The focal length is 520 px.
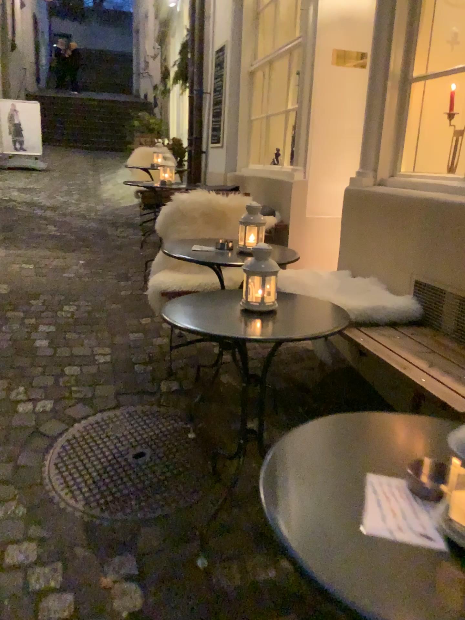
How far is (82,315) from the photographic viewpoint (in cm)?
327

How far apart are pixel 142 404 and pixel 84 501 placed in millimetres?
648

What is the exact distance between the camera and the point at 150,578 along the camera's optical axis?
1521 mm

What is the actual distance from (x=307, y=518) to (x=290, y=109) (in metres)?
4.08

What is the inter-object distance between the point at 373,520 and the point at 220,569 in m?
1.00

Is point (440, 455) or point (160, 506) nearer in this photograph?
point (440, 455)

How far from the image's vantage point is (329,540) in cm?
69

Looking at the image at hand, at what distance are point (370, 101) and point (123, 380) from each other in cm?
187

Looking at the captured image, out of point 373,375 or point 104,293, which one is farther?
point 104,293

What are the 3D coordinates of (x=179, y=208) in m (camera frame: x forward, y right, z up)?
(2.78, -0.28, 0.51)

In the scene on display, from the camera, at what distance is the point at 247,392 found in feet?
7.27

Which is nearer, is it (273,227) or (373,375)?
(373,375)

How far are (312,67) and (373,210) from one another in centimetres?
140

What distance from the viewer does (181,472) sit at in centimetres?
199

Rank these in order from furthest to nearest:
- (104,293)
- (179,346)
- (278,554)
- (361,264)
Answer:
(104,293)
(179,346)
(361,264)
(278,554)

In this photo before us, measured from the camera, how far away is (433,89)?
2.66 meters

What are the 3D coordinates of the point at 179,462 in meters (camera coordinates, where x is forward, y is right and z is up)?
(2.05, -0.21, -0.63)

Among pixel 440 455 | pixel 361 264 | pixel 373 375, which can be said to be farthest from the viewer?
pixel 361 264

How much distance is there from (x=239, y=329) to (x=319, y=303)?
0.30 meters

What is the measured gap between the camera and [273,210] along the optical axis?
3.90m

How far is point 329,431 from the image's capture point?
977 millimetres

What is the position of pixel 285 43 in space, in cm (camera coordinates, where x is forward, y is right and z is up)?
(432, 45, 218)

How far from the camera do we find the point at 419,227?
2160 millimetres
